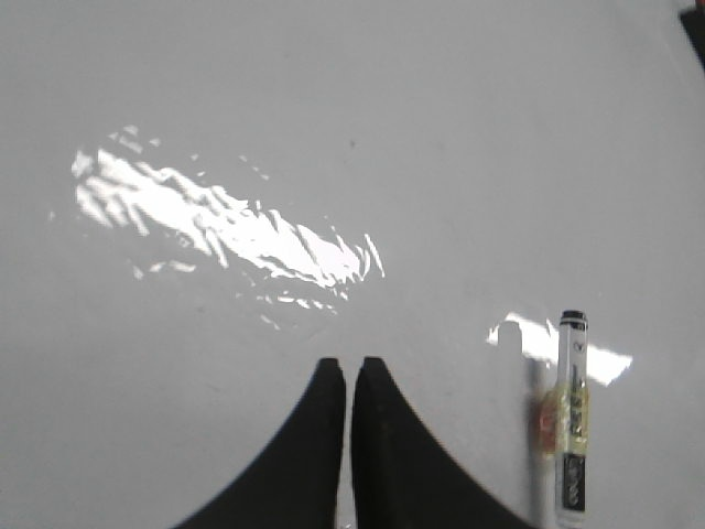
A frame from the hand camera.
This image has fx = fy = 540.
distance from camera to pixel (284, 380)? 236 millimetres.
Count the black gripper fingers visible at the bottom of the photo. There are two black gripper fingers.
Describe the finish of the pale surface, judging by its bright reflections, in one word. Glossy
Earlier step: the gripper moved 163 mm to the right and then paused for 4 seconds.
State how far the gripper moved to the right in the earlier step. The gripper moved 163 mm to the right.
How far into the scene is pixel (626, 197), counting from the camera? 419 millimetres.
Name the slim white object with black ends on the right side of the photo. A marker
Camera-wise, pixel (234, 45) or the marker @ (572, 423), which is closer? Pixel (234, 45).
